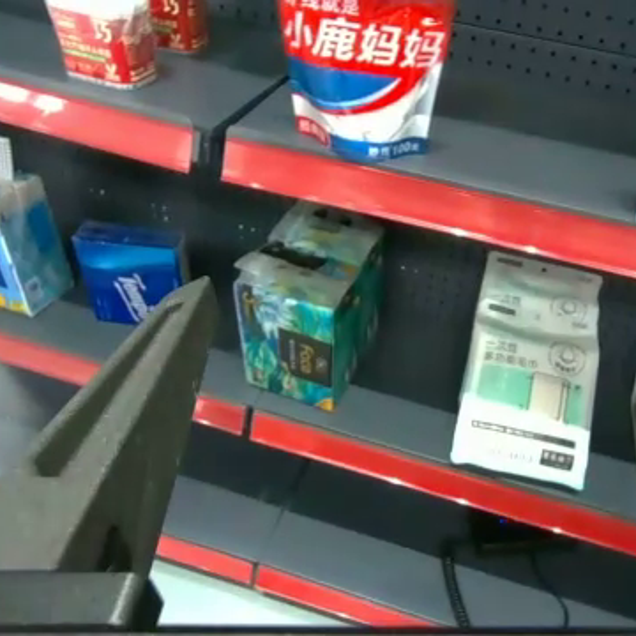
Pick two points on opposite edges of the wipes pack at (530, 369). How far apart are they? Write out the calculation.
Actual size ≈ 17.3 cm
Edges: (469, 358), (594, 381)
Size in pixels = √((594 − 469)² + (381 − 358)²) = 127 px
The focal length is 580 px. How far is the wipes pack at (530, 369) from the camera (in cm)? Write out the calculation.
Distance = focal length × actual size ÷ size in pixels = 580 × 17.3 ÷ 127 = 79.0 cm
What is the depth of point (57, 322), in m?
0.965
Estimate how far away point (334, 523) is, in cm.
110.1
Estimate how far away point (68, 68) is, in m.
0.589
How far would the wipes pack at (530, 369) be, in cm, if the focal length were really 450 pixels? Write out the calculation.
Distance = focal length × actual size ÷ size in pixels = 450 × 17.3 ÷ 127 = 61.3 cm
